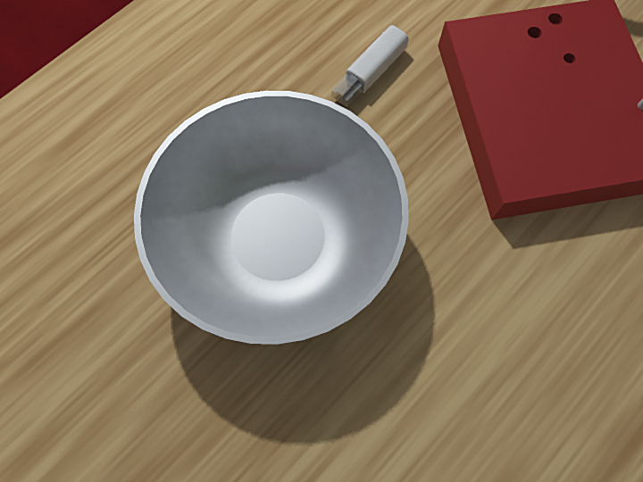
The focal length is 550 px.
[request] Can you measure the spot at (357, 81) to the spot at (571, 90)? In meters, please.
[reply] About 0.118 metres
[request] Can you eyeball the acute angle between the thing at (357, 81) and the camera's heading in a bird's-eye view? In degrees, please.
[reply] About 40 degrees
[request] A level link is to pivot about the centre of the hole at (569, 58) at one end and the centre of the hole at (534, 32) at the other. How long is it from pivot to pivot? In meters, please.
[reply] About 0.025 metres
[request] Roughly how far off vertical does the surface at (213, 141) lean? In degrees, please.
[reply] About 27 degrees
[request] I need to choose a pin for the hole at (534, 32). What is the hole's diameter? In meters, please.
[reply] About 0.008 metres
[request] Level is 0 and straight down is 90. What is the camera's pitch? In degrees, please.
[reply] About 70 degrees
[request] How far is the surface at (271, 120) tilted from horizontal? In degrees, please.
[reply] About 65 degrees
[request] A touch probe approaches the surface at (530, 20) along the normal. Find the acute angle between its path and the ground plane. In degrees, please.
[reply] About 90 degrees
